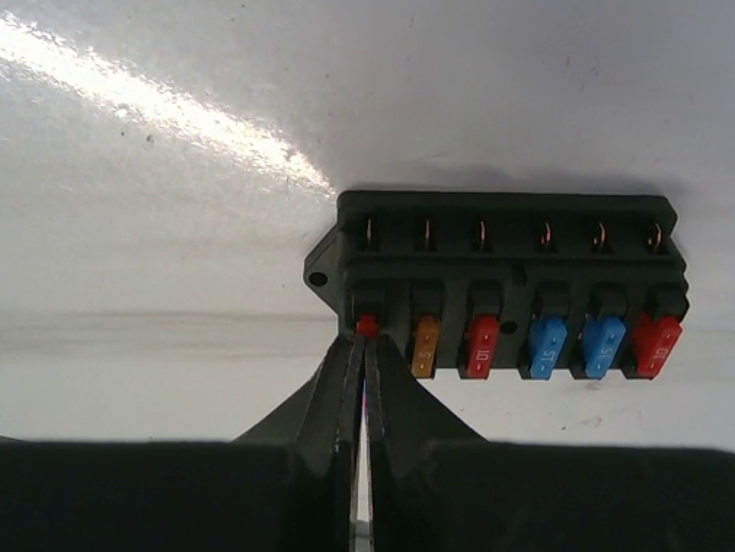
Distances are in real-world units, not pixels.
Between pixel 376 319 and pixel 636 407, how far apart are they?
5.30 inches

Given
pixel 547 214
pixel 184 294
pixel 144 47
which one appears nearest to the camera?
pixel 144 47

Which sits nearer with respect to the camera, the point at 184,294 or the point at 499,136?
the point at 499,136

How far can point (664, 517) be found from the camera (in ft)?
0.100

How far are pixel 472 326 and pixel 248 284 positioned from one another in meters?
0.072

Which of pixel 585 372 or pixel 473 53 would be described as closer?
pixel 473 53

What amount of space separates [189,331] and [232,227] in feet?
0.153

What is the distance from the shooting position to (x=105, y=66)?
135mm

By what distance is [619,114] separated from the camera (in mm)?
143

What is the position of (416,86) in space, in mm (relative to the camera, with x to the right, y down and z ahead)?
(12, -46, 138)

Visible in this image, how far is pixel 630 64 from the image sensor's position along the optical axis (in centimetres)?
13.5

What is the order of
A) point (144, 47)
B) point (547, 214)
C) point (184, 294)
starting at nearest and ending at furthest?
point (144, 47) → point (547, 214) → point (184, 294)

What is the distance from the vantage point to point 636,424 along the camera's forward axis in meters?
0.228

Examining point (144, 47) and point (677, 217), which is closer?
point (144, 47)

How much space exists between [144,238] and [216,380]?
6.5cm

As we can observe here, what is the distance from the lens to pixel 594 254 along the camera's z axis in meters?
0.146

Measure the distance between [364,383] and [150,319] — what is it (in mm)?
106

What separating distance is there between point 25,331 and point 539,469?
0.202 metres

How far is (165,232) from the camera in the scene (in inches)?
6.51

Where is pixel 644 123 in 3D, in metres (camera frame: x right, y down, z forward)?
(0.071, -0.039, 0.144)

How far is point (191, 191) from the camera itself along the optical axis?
0.514 feet

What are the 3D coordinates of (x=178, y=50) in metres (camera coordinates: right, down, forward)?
(-0.044, -0.052, 0.132)

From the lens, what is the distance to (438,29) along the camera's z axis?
130 millimetres
